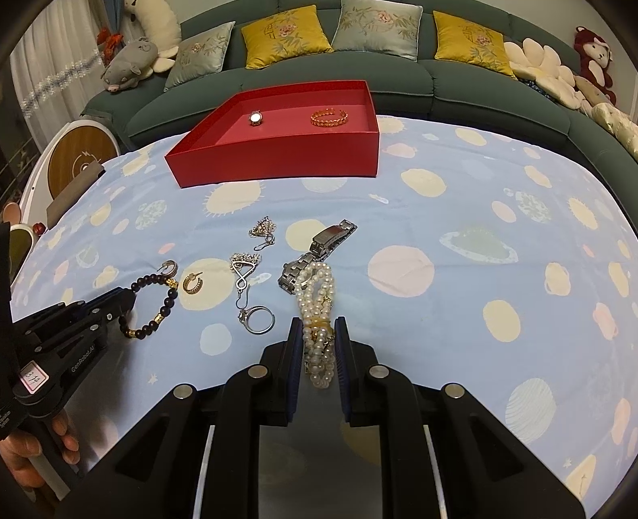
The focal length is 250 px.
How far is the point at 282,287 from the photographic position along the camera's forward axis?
0.172m

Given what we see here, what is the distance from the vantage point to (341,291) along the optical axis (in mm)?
166

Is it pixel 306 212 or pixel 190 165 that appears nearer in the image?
pixel 306 212

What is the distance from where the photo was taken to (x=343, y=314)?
0.510 feet

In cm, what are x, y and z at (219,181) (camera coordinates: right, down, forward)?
(-11.4, -9.0, 26.1)

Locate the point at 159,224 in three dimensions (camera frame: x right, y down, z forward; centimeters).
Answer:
(-18.0, -3.9, 23.6)

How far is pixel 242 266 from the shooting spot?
7.39 inches

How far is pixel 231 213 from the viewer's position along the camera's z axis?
22.7 centimetres

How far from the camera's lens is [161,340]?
0.153m

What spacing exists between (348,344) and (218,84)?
3.669 feet

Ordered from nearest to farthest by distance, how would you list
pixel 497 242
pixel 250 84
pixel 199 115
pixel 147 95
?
pixel 497 242, pixel 250 84, pixel 199 115, pixel 147 95

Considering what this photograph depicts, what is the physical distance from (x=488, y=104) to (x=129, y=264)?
1.057 m

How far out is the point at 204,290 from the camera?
0.581ft

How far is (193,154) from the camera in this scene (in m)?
0.228

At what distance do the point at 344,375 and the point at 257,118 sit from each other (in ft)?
1.316

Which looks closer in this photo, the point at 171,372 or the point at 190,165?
the point at 171,372

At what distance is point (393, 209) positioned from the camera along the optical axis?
208mm

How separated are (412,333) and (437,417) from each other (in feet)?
0.275

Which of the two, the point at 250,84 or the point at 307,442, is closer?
the point at 307,442

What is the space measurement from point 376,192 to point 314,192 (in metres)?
0.058

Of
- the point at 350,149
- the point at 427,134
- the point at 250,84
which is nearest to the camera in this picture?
the point at 350,149

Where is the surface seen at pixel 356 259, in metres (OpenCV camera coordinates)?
(0.028, 0.000, 0.180)
